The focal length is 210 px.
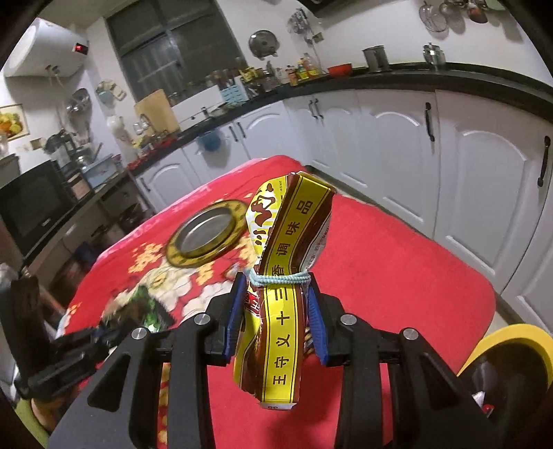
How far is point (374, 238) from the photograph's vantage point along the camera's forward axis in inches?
9.97

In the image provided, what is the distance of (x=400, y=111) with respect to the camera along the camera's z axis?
55.7cm

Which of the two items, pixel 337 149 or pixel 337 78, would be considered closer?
pixel 337 78

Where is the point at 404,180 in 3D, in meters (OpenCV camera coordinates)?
(0.529, -0.191, 0.738)

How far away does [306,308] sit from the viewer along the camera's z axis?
0.100m

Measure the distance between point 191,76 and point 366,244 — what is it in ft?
7.274

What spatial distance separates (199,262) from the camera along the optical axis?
13.26 inches

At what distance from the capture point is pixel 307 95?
3.530 ft

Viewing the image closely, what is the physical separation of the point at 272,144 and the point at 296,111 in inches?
12.65

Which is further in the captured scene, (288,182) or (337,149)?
(337,149)

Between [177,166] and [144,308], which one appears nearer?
[144,308]

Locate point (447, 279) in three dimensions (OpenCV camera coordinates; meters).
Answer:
(0.186, 0.058, 0.168)

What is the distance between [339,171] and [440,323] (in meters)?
1.239

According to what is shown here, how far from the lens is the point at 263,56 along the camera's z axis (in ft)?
5.219

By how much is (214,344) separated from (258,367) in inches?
1.38

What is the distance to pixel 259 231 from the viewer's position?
106 millimetres

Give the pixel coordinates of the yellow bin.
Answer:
[512, 340]

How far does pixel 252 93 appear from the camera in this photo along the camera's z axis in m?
1.701
